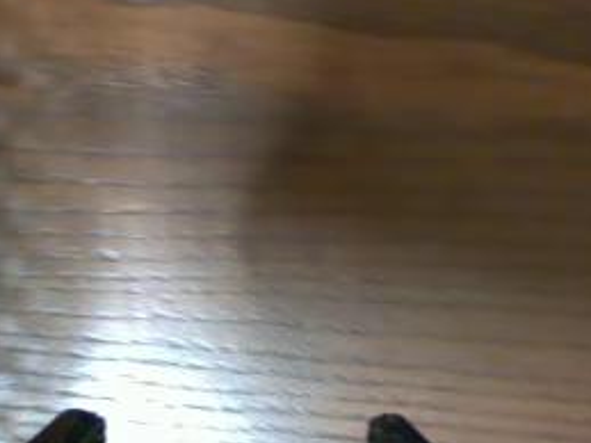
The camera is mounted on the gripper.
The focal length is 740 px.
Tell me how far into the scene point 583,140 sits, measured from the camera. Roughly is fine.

0.14 meters.

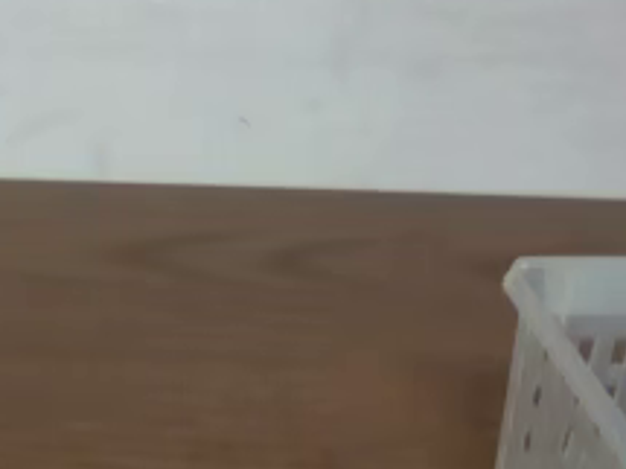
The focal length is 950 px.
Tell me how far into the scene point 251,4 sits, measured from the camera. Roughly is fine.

0.57 meters.

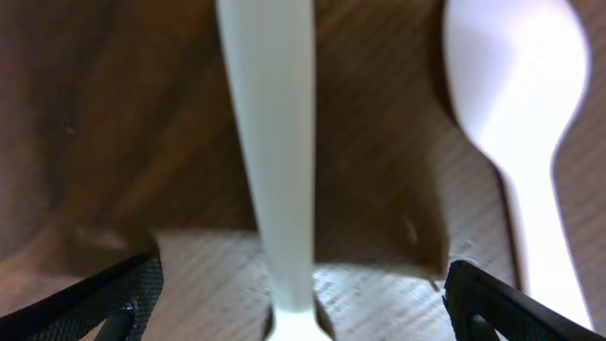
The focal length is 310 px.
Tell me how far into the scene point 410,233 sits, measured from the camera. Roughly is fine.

0.10 meters.

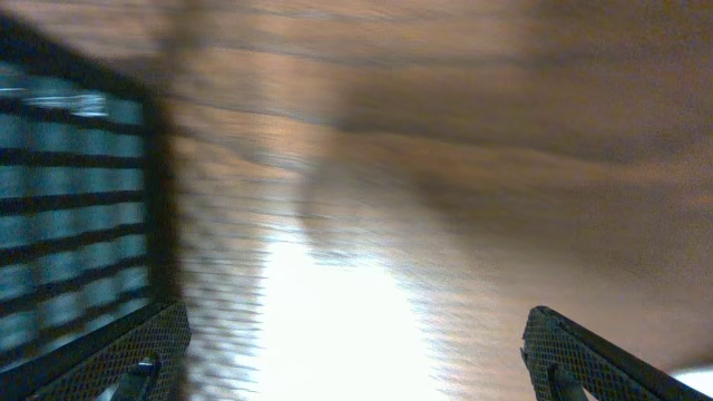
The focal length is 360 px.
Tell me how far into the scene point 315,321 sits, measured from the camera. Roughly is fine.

0.15 meters.

